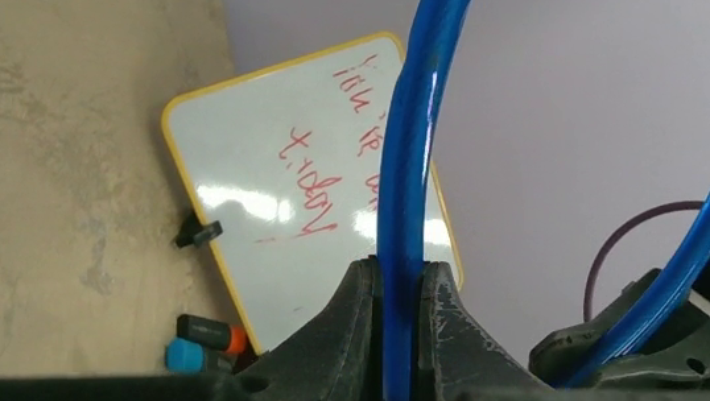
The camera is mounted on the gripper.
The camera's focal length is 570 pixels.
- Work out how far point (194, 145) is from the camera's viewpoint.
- 21.5 in
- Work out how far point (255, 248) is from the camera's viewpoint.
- 23.2 in
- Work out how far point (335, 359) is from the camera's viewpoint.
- 3.4 in
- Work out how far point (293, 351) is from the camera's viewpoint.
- 3.5 in
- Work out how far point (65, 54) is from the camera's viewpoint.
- 17.7 in
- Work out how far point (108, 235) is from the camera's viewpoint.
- 18.1 in
